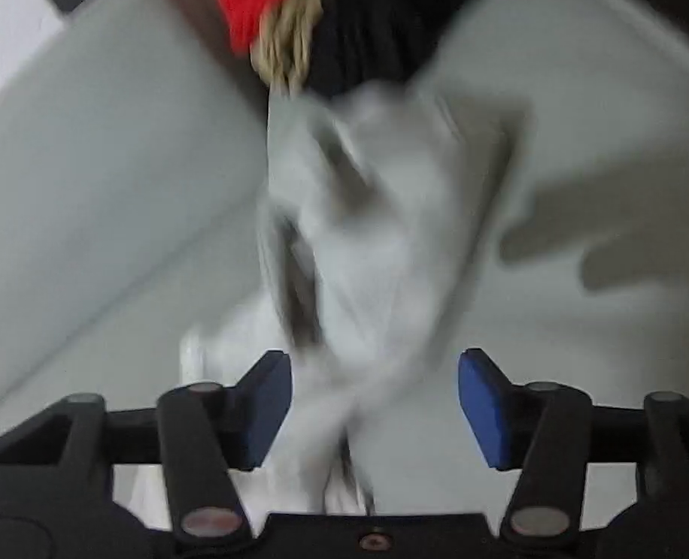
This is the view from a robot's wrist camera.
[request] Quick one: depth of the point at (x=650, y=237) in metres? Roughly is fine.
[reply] Roughly 0.21 metres.
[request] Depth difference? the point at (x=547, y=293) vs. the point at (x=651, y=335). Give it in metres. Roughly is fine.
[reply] About 0.04 metres further away.
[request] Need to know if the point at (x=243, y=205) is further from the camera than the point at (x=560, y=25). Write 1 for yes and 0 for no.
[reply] 1
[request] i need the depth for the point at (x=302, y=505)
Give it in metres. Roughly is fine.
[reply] That's 0.29 metres.
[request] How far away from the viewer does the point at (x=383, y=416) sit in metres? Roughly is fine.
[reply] About 0.29 metres from the camera.
